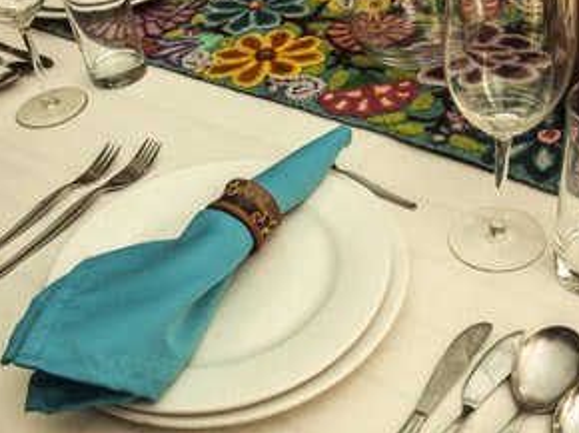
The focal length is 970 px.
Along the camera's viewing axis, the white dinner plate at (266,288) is 631 mm out.
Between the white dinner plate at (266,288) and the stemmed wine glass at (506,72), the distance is 224 mm.
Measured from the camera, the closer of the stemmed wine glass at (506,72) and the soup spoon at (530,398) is the soup spoon.
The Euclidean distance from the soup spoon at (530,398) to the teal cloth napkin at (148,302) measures 232 mm.
